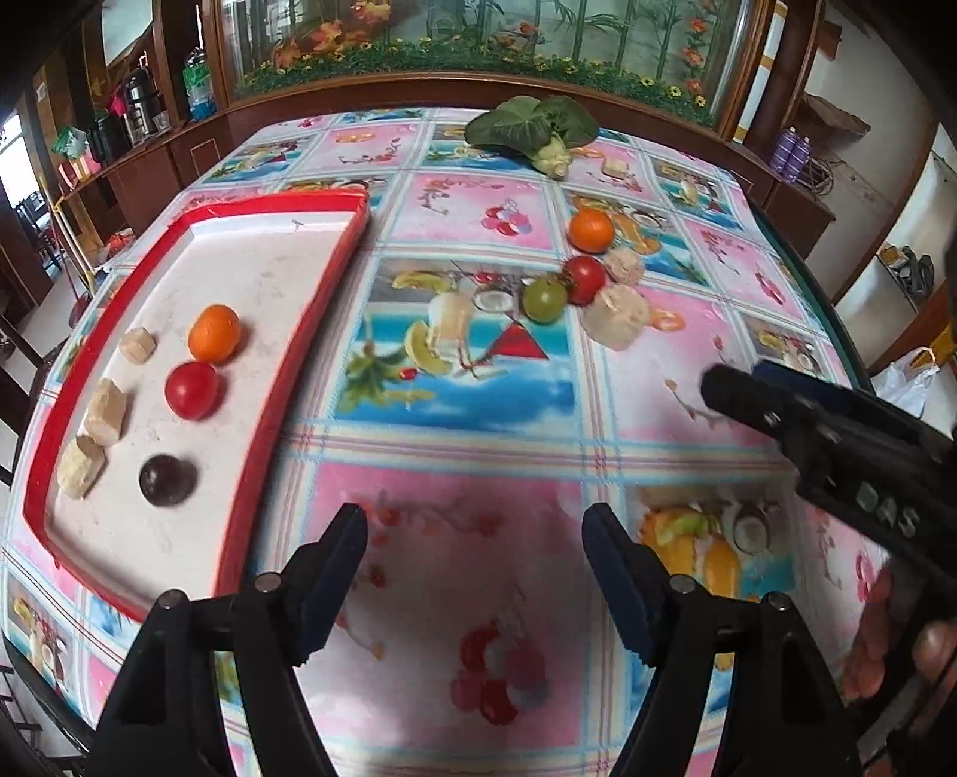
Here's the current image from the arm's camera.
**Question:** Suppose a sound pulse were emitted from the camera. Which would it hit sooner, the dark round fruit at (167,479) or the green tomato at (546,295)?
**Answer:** the dark round fruit

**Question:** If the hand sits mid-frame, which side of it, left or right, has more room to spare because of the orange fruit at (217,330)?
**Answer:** right

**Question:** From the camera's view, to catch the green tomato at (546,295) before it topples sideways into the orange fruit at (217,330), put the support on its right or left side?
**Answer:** left

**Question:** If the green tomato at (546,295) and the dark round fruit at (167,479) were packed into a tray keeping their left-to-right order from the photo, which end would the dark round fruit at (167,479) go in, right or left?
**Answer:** left

